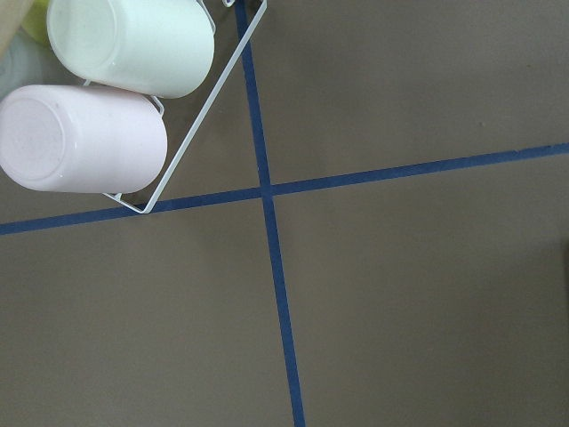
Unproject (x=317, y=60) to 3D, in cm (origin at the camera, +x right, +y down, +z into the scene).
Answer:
(3.0, -14.3, 38.2)

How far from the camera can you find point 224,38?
382 millimetres

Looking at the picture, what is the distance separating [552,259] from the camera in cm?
37.8

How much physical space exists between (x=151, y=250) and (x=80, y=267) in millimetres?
67

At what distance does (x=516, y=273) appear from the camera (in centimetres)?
37.8

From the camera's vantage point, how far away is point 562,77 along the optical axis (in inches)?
15.01

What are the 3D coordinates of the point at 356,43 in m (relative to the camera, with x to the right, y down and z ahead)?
(0.066, -0.160, 0.382)

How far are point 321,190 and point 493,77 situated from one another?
0.626ft

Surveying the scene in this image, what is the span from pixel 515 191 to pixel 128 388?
397 millimetres

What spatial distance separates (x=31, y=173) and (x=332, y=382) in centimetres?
29.4

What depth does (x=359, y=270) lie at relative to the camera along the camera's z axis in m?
0.38

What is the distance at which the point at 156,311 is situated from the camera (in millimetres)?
378

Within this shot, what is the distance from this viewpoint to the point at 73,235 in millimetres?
380

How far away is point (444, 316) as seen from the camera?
14.85 inches

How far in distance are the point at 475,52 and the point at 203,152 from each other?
0.27 metres

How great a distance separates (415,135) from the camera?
38.1cm

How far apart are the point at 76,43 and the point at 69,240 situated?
20.7cm

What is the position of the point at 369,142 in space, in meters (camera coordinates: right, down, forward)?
(0.078, -0.067, 0.381)
